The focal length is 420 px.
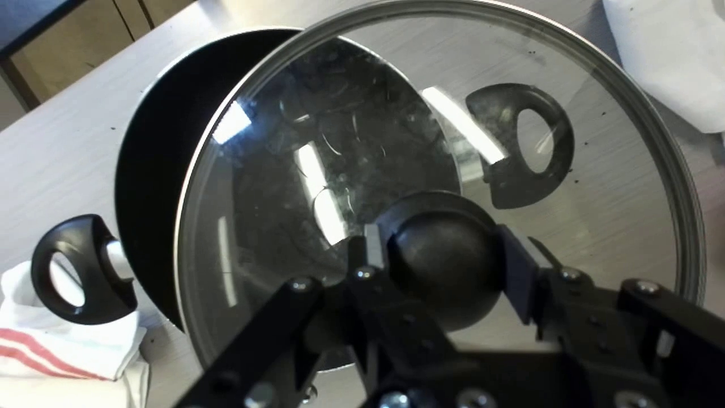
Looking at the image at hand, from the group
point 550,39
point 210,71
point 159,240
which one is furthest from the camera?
point 159,240

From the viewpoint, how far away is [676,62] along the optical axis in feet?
1.098

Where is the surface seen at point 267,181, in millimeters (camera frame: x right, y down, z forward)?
(-50, -12, 221)

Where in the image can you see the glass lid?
(435, 165)

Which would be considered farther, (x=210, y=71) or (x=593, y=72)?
(x=210, y=71)

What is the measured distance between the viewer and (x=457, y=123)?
22.3 cm

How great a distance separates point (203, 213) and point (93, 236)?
14.3cm

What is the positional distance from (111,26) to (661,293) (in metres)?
1.561

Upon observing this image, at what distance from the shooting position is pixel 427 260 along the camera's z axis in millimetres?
157

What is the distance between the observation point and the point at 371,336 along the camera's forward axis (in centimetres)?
10.0

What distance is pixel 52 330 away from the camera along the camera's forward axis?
407 millimetres

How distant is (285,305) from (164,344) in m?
0.412

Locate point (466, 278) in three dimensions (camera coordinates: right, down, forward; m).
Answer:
(0.039, 0.028, 0.157)

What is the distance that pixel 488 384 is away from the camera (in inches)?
3.03

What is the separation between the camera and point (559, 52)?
0.714 feet

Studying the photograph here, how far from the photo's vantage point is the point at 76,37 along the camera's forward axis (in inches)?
51.21

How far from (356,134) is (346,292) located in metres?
0.117

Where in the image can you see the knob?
(445, 254)

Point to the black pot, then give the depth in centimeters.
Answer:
(155, 170), 33.1 centimeters

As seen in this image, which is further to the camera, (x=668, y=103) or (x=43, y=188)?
(x=43, y=188)
